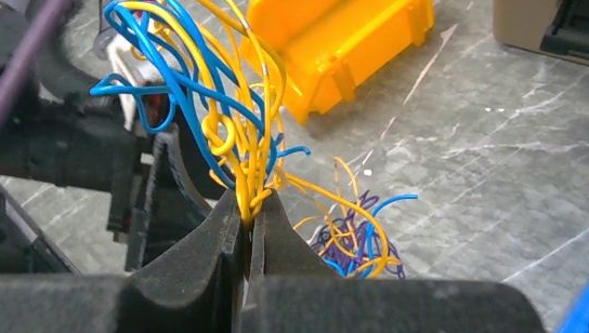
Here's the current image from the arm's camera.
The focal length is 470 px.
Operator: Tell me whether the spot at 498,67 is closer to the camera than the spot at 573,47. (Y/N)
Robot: N.
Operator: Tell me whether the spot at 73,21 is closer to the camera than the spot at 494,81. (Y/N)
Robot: N.
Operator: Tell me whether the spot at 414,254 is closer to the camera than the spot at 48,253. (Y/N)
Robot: Y.
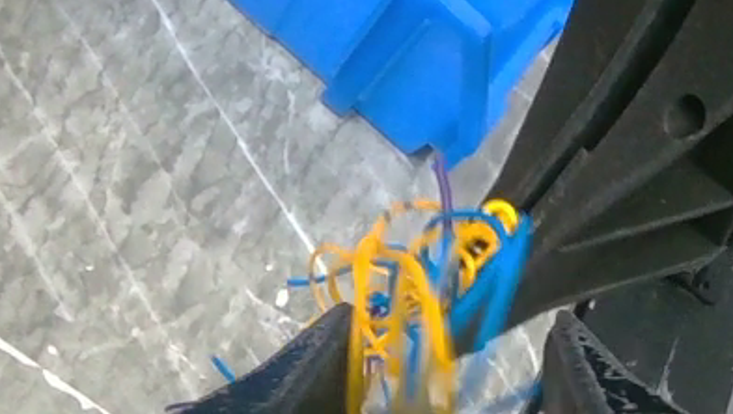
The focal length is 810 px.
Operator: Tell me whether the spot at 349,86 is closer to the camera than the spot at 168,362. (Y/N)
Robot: N.
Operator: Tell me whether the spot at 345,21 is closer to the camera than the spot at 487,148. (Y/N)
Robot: Y.
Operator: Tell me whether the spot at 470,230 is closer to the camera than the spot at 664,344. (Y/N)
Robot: Y.
